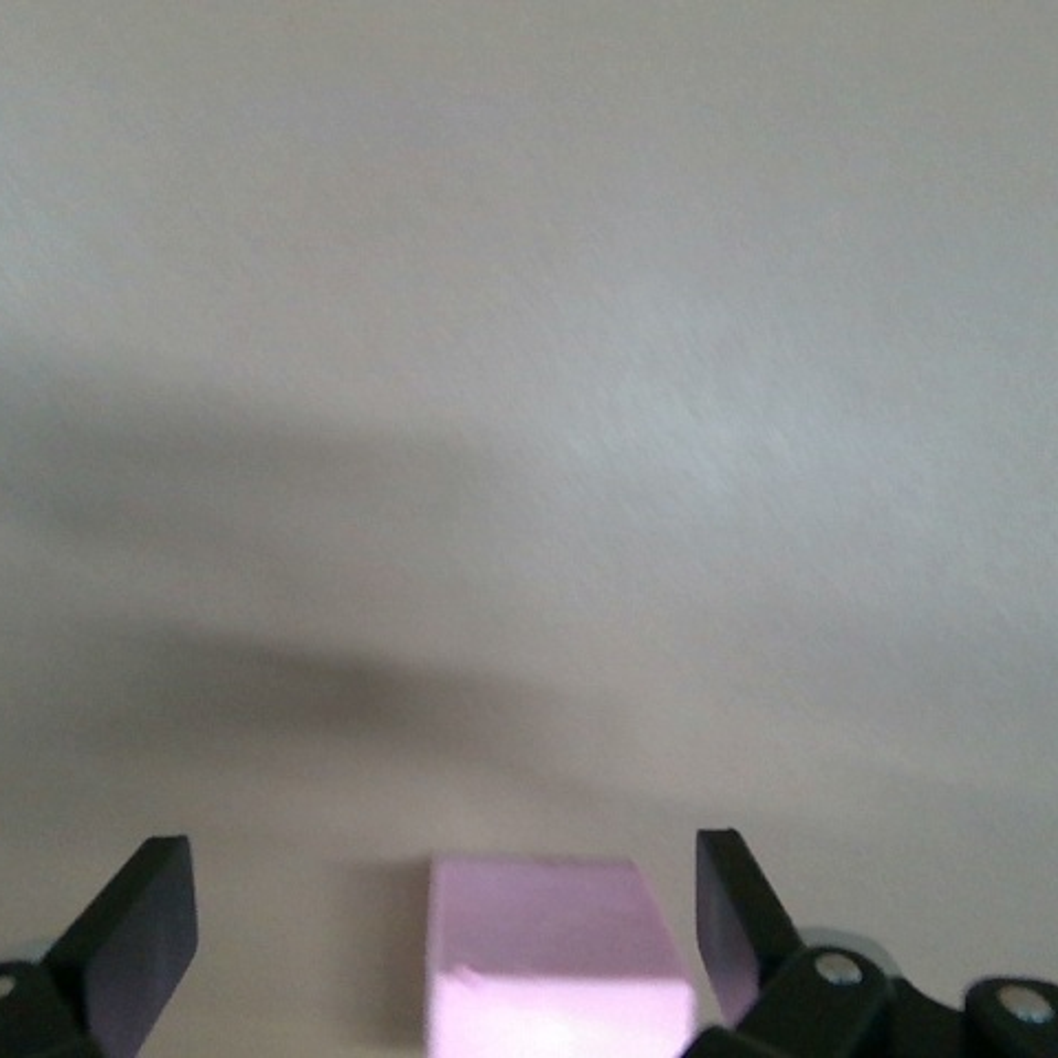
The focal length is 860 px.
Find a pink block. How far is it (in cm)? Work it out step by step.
Pixel: (554, 959)
Endpoints: (428, 957), (677, 957)
Apparent span = 677 - 428 = 249 px
Physical span ≈ 6.6 cm
Depth = focal length * physical span / apparent span = 860 * 6.6 / 249 = 22.8 cm
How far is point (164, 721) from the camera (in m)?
0.250
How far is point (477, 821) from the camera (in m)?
0.260
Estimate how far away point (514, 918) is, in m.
0.237
